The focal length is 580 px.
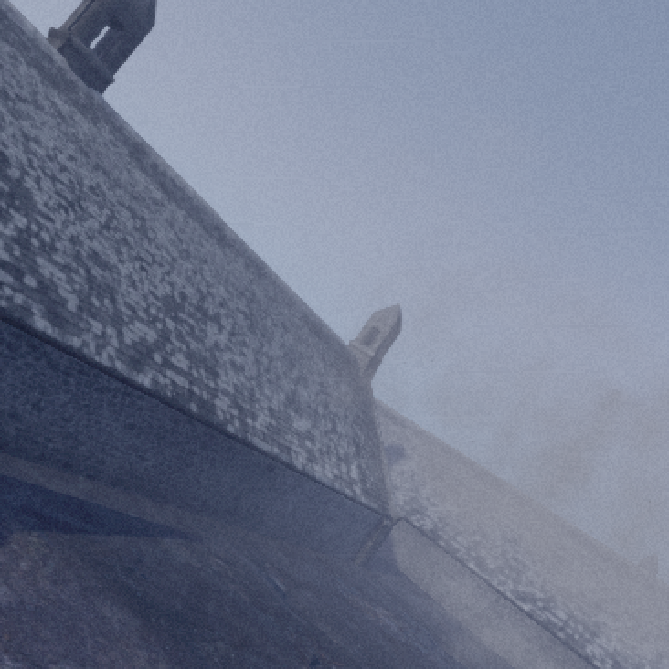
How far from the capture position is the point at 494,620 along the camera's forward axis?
118 ft

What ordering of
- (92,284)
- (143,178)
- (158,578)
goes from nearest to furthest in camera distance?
(158,578)
(92,284)
(143,178)

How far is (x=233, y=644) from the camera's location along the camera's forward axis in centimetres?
1266

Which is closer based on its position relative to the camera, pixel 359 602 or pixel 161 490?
pixel 161 490

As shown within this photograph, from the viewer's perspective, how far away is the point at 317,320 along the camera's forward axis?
3049cm

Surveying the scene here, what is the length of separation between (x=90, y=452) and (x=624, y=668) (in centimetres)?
3167

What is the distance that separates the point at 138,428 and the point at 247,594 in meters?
5.37

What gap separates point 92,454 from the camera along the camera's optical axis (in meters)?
15.2

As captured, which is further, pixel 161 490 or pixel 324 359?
pixel 324 359

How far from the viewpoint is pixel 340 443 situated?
27917mm

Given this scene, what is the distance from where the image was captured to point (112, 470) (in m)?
16.0

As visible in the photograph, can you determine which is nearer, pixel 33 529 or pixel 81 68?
pixel 33 529

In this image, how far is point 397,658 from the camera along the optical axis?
20.2 metres

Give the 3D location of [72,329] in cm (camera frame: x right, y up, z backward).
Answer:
(-625, 14, -1342)

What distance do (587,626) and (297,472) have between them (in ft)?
74.8

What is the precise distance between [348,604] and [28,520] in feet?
46.6

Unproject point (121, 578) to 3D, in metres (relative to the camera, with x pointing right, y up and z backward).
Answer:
(-4.37, -4.91, -11.82)

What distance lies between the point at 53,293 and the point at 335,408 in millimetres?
17371

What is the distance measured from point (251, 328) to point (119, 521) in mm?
9918

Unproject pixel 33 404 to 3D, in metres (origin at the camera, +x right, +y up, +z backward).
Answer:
(-7.10, -1.62, -13.32)

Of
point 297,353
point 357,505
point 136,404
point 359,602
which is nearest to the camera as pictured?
point 136,404

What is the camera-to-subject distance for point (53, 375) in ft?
43.9

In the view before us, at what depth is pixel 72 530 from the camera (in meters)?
12.2
